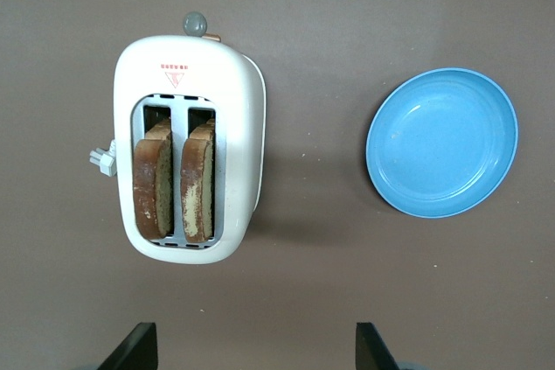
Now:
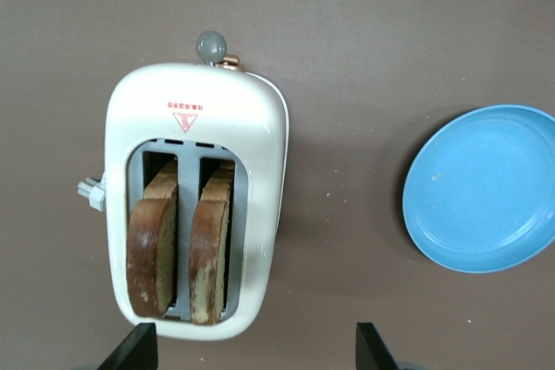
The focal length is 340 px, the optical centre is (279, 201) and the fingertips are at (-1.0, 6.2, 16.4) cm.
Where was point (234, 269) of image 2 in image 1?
[218, 201]
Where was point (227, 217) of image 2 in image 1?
[211, 155]
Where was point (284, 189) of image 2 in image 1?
[265, 150]
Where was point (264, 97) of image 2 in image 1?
[235, 57]
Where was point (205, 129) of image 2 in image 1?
[191, 84]
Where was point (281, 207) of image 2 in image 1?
[263, 166]
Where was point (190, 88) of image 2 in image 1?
[178, 52]
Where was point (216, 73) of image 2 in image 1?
[197, 41]
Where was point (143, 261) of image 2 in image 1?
[145, 184]
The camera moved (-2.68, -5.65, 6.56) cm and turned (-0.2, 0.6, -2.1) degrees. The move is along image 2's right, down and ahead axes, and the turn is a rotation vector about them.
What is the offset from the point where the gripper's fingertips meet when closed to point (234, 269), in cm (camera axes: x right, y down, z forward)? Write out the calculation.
In image 1: (218, 201)
Lens distortion: small
With the camera's turn undone = (218, 201) rotated by (0.2, -0.6, 2.1) degrees = (214, 198)
Disparity in y = 198 - 269 = -71 px
Pixels from centre = 198 - 201 = -3 px
Depth = (focal length * move down - pixels from centre * move ahead) / disparity = (340 * (-5.65) - (-3) * 6.56) / (-71) = (-1921 - (-19.68)) / (-71) = -1901.32 / (-71) = 26.8 cm
Right of the camera = (x - centre x) * depth / focal length = (234 - 279) * 26.8 / 340 = -3.5 cm
Down from the camera = (y - centre y) * depth / focal length = (269 - 201) * 26.8 / 340 = 5.4 cm
From the fingertips = (right, down, depth) - fingertips = (-3.5, 5.4, 26.8) - (-1.0, 6.2, 16.4) = (-2.5, -0.8, 10.4) cm
Between the fingers? no
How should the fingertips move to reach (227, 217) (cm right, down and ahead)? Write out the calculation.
In image 1: (211, 155)
Lens distortion: small
With the camera's turn undone = (211, 155) rotated by (0.2, -0.6, 2.1) degrees = (209, 151)
Disparity in y = 151 - 217 = -66 px
Pixels from centre = 151 - 201 = -50 px
Depth = (focal length * move down - pixels from centre * move ahead) / disparity = (340 * (-5.65) - (-50) * 6.56) / (-66) = (-1921 - (-328)) / (-66) = -1593 / (-66) = 24.1 cm
Right of the camera = (x - centre x) * depth / focal length = (227 - 279) * 24.1 / 340 = -3.7 cm
Down from the camera = (y - centre y) * depth / focal length = (217 - 201) * 24.1 / 340 = 1.1 cm
From the fingertips = (right, down, depth) - fingertips = (-3.7, 1.1, 24.1) - (-1.0, 6.2, 16.4) = (-2.7, -5.1, 7.7) cm
Between the fingers? no
